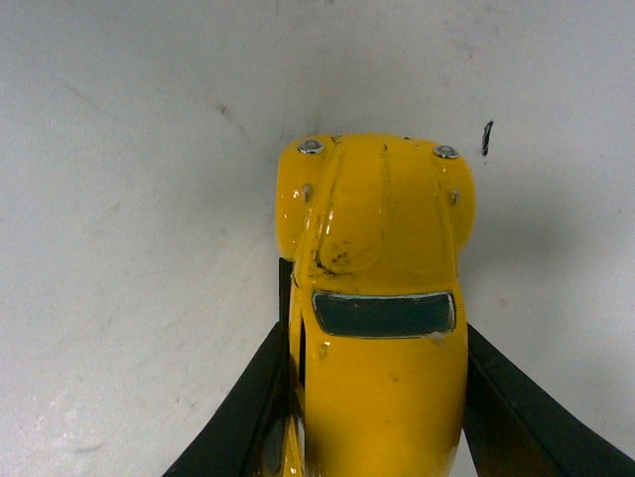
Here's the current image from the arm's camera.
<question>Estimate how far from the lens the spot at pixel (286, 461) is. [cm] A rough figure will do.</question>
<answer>Roughly 9 cm from the viewpoint.</answer>
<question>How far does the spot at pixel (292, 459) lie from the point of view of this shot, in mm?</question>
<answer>About 85 mm.</answer>
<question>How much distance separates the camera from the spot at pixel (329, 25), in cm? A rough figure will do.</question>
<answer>10 cm from the camera.</answer>
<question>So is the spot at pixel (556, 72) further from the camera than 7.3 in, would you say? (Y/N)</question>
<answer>N</answer>
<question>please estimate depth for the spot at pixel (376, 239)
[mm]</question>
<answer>About 80 mm.</answer>
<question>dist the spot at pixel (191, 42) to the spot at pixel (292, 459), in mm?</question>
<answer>It's about 101 mm.</answer>
